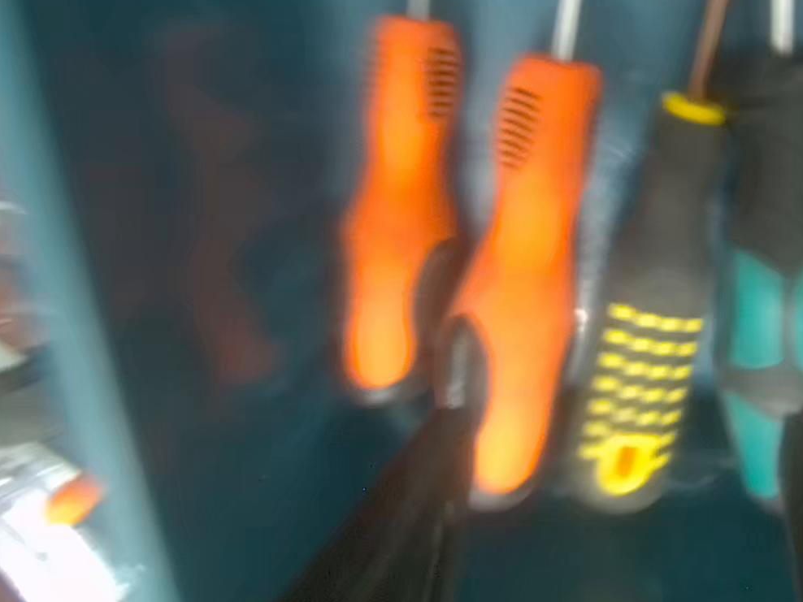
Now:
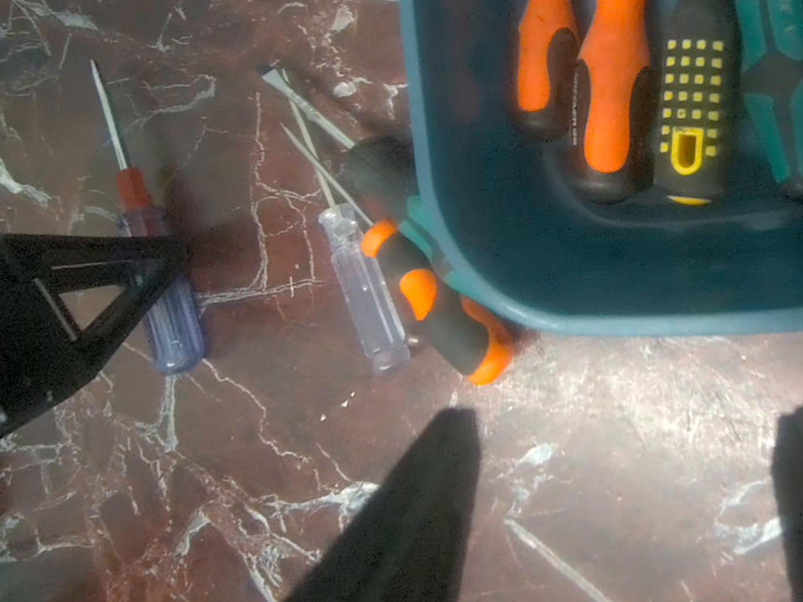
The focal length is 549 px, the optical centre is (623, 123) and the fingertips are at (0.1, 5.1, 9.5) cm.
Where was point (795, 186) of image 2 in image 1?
[777, 507]
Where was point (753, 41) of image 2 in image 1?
[757, 335]
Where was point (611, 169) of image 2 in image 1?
[510, 486]
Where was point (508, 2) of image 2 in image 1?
[314, 151]
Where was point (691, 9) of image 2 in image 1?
[663, 271]
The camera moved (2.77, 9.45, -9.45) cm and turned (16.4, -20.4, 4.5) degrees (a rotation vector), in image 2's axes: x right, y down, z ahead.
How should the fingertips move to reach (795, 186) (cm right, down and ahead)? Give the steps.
Same point in image 1: (777, 507)
Lens distortion: small
Corrected for the turn = (777, 507) rotated by (-16.4, 20.4, -4.5) degrees = (1202, 941)
Parallax in y = 941 − 186 = 755 px
Pixels from centre = 941 − 123 = 818 px
Depth = (focal length × move down − pixels from centre × move ahead) ÷ parallax = (549 × 9.45 − 818 × (-9.45)) ÷ 755 = (5188.05 − (-7730.1)) ÷ 755 = 12918.15 ÷ 755 = 17.1 cm
Right of the camera ≈ 5.4 cm
Down from the camera ≈ 1.8 cm
From the fingertips = (right, down, depth) − fingertips = (5.4, 1.8, 17.1) − (0.1, 5.1, 9.5) = (5.3, -3.3, 7.6) cm
Between the fingers? no
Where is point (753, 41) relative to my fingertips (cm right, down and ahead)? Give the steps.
Same point in image 1: (757, 335)
Lens distortion: small
Corrected for the turn = (757, 335) rotated by (-16.4, 20.4, -4.5) degrees = (1085, 591)
Parallax in y = 591 − 41 = 550 px
Pixels from centre = 591 − 123 = 468 px
Depth = (focal length × move down − pixels from centre × move ahead) ÷ parallax = (549 × 9.45 − 468 × (-9.45)) ÷ 550 = (5188.05 − (-4422.6)) ÷ 550 = 9610.65 ÷ 550 = 17.5 cm
Right of the camera = (x − centre x) × depth ÷ focal length = (753 − 623) × 17.5 ÷ 549 = 4.1 cm
Down from the camera = (y − centre y) × depth ÷ focal length = (41 − 123) × 17.5 ÷ 549 = -2.6 cm
From the fingertips = (right, down, depth) − fingertips = (4.1, -2.6, 17.5) − (0.1, 5.1, 9.5) = (4.0, -7.7, 8.0) cm
Between the fingers? no
